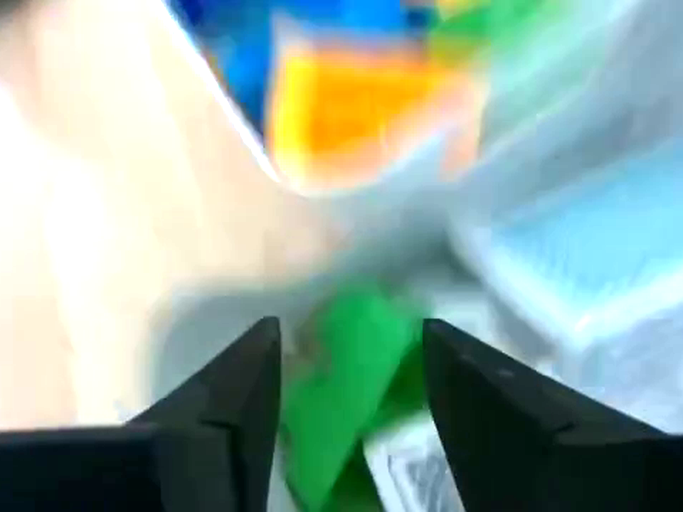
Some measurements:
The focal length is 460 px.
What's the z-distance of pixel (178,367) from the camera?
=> 0.182 m.
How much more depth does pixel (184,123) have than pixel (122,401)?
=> 0.039 m.
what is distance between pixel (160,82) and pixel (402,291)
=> 0.171 m.
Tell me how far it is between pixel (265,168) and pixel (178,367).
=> 0.092 m.
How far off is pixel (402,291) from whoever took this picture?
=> 0.168 m.
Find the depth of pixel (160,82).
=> 0.236 m.
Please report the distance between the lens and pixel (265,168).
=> 0.202 m.
